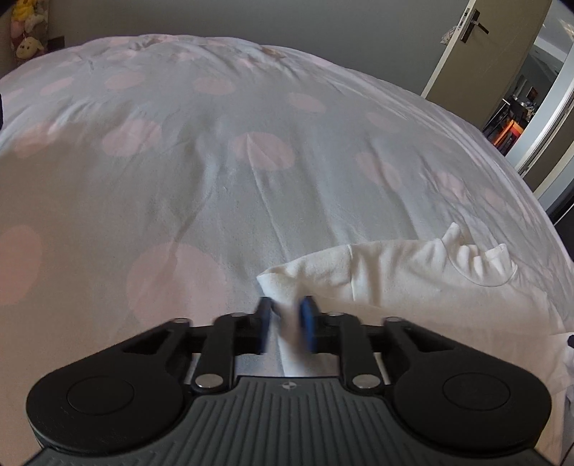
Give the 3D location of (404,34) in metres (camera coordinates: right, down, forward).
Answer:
(0.672, -1.181, 1.085)

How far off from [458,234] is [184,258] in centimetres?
27.7

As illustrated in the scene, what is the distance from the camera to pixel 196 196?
0.717ft

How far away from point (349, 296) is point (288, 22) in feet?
4.84

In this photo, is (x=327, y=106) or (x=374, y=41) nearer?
(x=327, y=106)

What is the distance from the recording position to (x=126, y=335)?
137 millimetres

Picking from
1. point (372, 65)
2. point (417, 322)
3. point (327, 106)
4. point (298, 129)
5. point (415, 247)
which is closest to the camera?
point (417, 322)

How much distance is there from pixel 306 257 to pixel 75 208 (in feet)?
0.66

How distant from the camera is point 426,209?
1.010 feet

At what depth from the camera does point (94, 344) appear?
0.412ft

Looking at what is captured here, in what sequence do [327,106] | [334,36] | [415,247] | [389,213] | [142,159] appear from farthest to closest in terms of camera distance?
[334,36]
[327,106]
[389,213]
[415,247]
[142,159]

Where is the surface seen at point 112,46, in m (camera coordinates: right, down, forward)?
(-0.450, -0.494, 0.433)

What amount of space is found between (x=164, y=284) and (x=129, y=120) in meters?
0.22

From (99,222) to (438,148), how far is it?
567 mm

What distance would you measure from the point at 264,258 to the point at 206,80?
34.1cm

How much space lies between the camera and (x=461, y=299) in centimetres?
22.5

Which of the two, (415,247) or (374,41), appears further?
(374,41)

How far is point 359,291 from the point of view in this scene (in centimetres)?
20.1

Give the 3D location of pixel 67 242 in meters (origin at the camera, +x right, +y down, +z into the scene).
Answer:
(-0.171, 0.002, 0.155)

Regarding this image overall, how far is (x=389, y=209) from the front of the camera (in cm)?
28.4

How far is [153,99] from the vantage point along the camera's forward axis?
295 mm

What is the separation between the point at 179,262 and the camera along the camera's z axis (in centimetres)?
17.9

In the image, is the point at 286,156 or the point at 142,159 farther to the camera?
the point at 286,156
